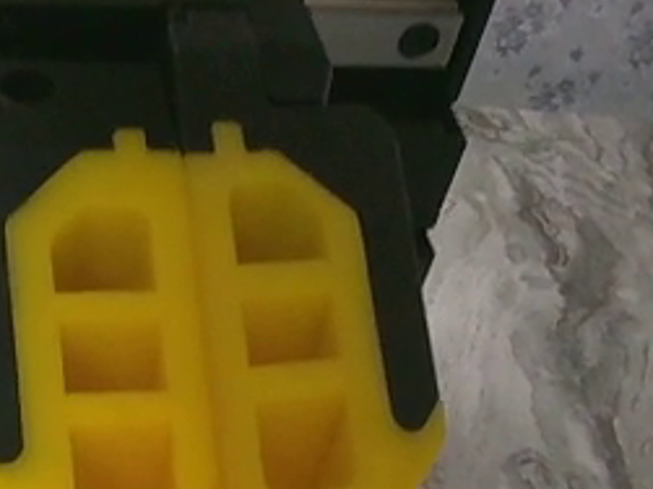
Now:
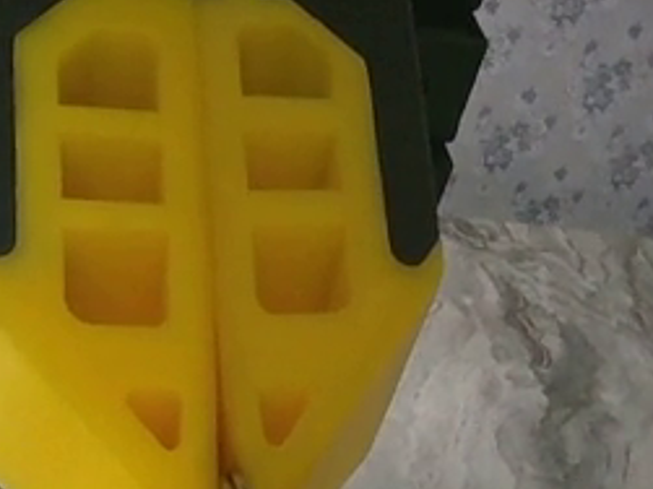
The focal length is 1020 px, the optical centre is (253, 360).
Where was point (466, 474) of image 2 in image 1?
[482, 382]
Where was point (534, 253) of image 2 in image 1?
[549, 143]
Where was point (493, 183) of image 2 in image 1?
[505, 67]
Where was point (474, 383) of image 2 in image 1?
[489, 286]
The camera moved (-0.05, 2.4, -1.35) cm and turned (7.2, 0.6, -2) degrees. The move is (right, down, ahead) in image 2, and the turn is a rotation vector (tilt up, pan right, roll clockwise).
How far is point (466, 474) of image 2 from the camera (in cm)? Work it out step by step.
Match in image 1: (482, 382)
Lens distortion: small
Corrected for the turn = (482, 382) rotated by (-7.2, -0.6, 2) degrees = (470, 519)
Shift in y = 519 − 474 = 45 px
Pixels from centre = 519 − 360 = 159 px
Depth = (focal length × move down − pixels from centre × move ahead) / shift = (1020 × 2.4 − 159 × (-1.35)) / 45 = (2448 − (-214.65)) / 45 = 2662.65 / 45 = 59.2 cm
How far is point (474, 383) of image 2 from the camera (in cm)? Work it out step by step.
Match in image 1: (489, 286)
Lens distortion: small
Corrected for the turn = (489, 286) rotated by (-7.2, -0.6, 2) degrees = (478, 422)
Shift in y = 422 − 383 = 39 px
Pixels from centre = 422 − 360 = 62 px
Depth = (focal length × move down − pixels from centre × move ahead) / shift = (1020 × 2.4 − 62 × (-1.35)) / 39 = (2448 − (-83.7)) / 39 = 2531.7 / 39 = 64.9 cm
